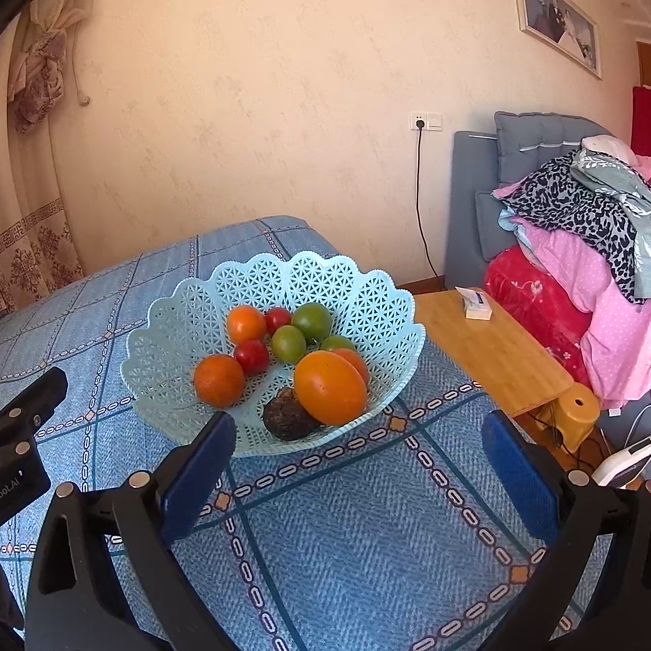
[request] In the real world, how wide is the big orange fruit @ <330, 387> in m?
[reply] 0.036 m
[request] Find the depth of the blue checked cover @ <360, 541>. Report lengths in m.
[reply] 0.135 m
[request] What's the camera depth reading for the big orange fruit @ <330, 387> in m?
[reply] 0.157 m
